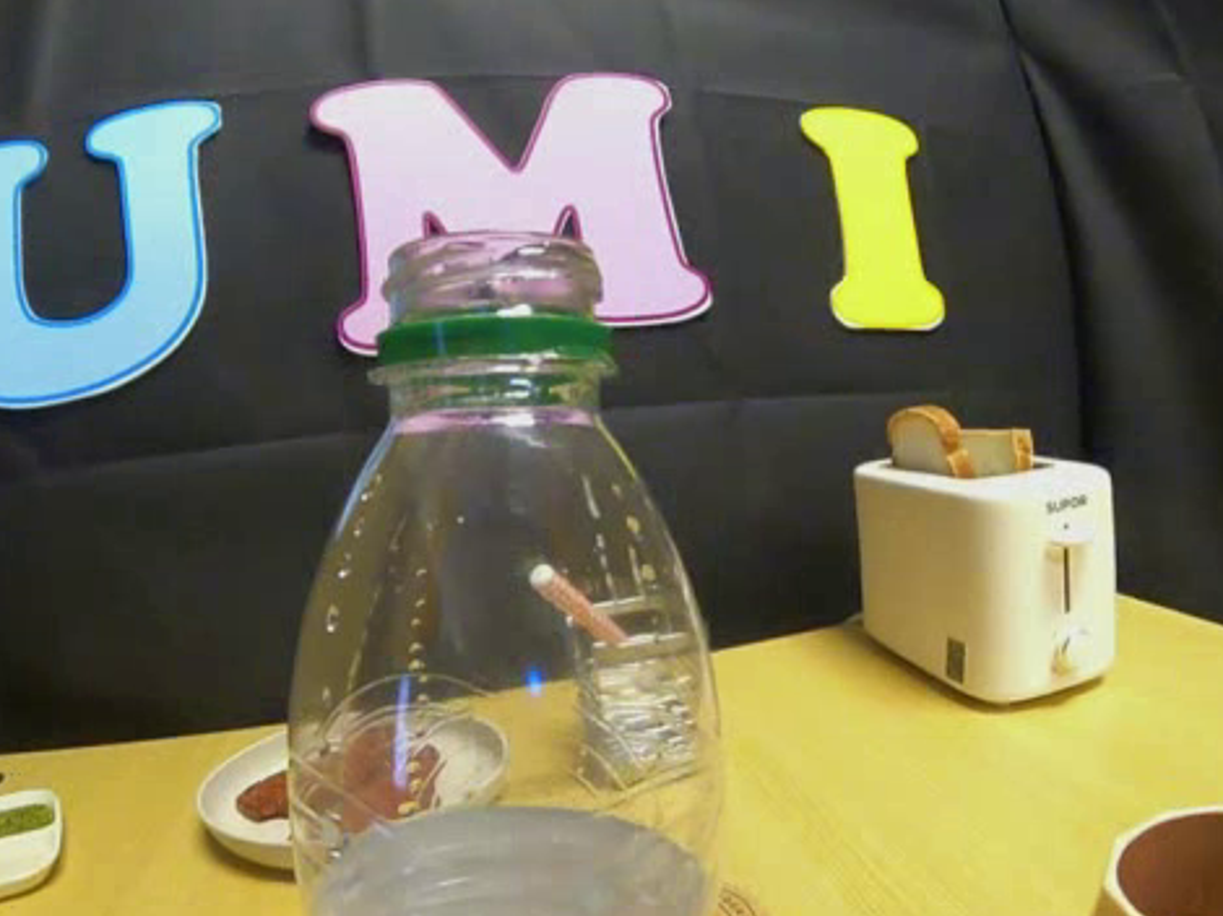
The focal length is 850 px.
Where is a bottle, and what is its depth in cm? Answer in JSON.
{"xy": [503, 690], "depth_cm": 9.8}
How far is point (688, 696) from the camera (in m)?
0.106
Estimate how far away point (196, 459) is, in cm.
66.2
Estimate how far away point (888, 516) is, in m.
0.600
